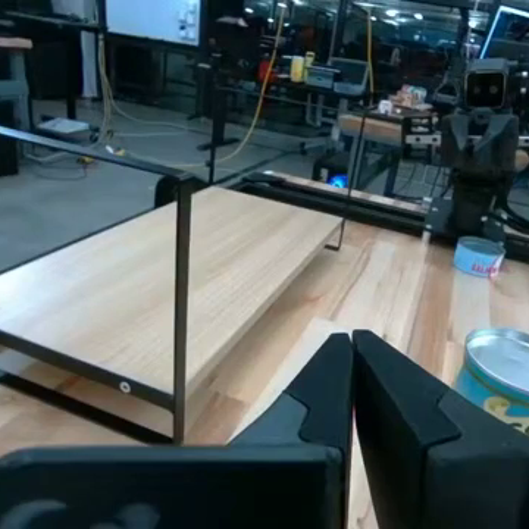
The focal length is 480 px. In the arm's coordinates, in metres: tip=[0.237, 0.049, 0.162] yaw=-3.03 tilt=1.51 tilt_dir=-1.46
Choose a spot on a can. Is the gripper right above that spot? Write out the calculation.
Can: at (522, 379)
Where the gripper would land: below the image
Error right in the image ≈ 0.124 m
Error up in the image ≈ 0.125 m
Image right, in the arm's axes = (cos(yaw), sin(yaw)) = (cos(-3.03), sin(-3.03)) = (-0.994, -0.111)
Image up, in the arm's axes = (-sin(yaw), cos(yaw)) = (0.111, -0.994)
Move = error right · image right + error up · image up = 0.124 · (-0.994, -0.111) + 0.125 · (0.111, -0.994) = (-0.109, -0.138) m
New position = tip + move = (0.237, 0.049) + (-0.109, -0.138) = (0.128, -0.089) m
Length of the move = √((-0.109)² + (-0.138)²) = 0.176 m
Lined up (within 0.02 m)? 0.176 ≥ 0.02, so no
